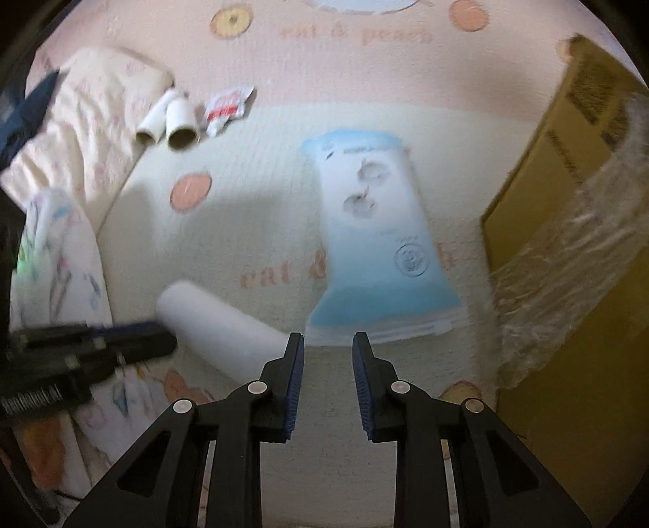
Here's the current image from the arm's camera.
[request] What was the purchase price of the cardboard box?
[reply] The price of the cardboard box cannot be determined from the photograph.
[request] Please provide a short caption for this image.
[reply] Robotic gripper above assorted household items
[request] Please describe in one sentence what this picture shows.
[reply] A black two-fingered gripper is positioned above a pale, printed surface holding a light-blue soft pack, a white cylindrical object, a small red-and-white packet, two small pale tubes, patterned fabric and a cardboard box.
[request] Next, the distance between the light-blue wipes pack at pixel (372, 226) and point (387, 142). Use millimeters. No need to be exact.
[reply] 90 mm
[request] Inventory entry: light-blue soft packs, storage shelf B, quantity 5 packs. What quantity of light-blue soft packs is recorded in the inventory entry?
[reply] The recorded quantity is 5 packs.
